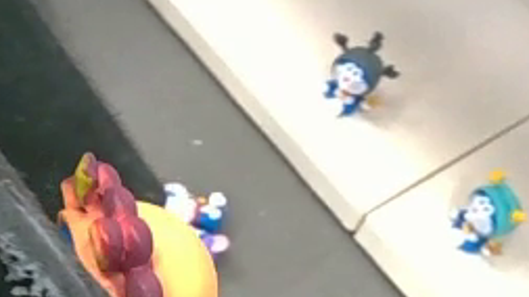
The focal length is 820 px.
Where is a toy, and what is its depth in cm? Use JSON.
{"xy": [492, 214], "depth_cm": 44.3}
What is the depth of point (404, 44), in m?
0.556
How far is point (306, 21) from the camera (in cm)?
55.7
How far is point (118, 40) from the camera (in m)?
0.563
